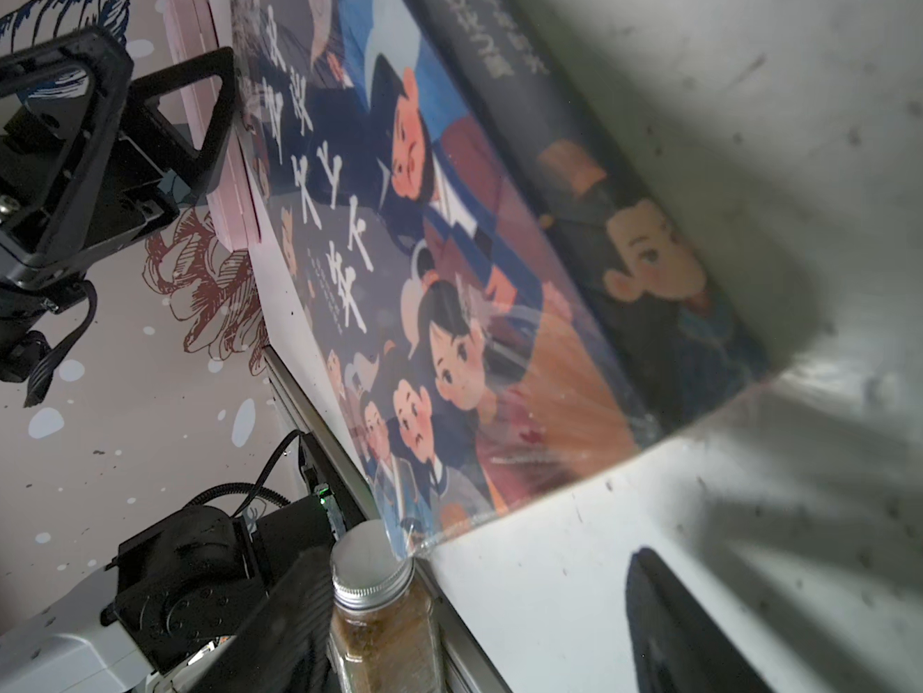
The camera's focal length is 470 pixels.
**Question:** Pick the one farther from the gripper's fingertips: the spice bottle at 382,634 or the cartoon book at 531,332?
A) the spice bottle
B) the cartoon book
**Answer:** A) the spice bottle

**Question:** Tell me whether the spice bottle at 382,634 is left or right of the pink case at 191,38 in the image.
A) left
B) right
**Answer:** B) right

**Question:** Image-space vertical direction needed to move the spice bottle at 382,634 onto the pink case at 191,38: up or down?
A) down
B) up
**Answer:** B) up

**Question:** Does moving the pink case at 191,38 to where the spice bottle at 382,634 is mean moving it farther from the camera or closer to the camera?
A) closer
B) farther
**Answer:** A) closer

